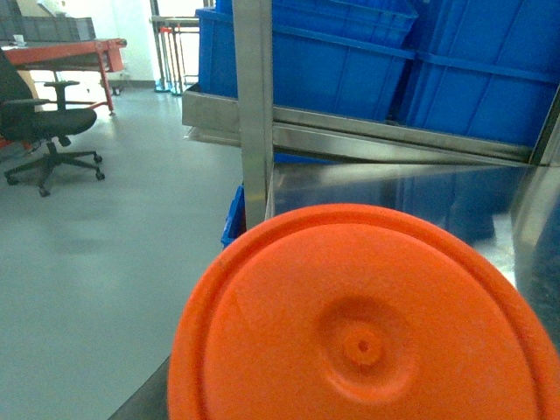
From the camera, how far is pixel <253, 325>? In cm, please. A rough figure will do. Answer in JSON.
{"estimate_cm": 8}
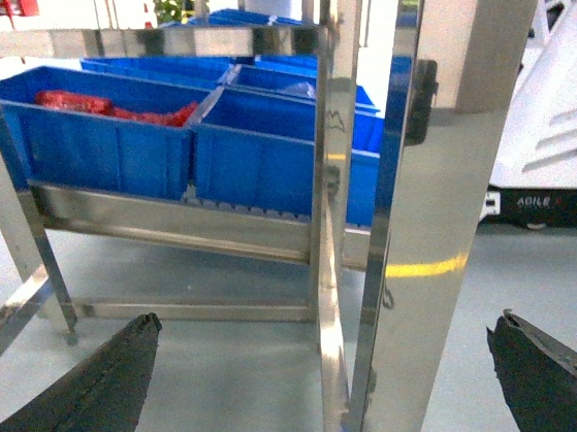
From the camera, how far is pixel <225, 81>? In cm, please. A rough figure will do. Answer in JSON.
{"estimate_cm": 125}
